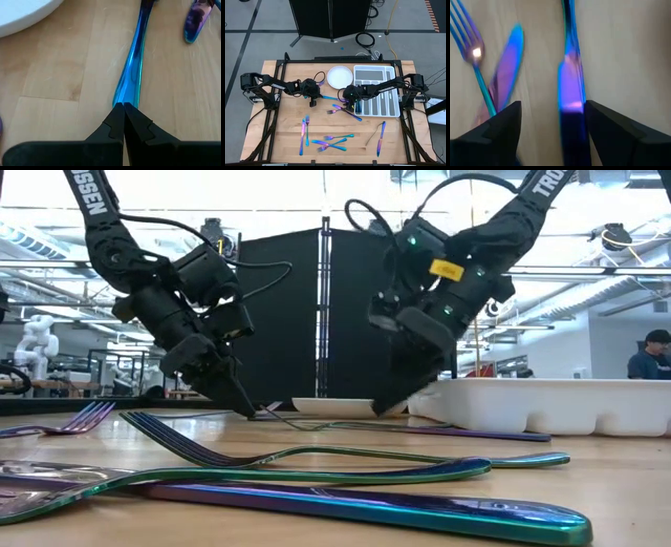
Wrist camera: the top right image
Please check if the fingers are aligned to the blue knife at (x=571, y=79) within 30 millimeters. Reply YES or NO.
YES
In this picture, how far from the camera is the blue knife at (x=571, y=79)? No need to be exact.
124 millimeters
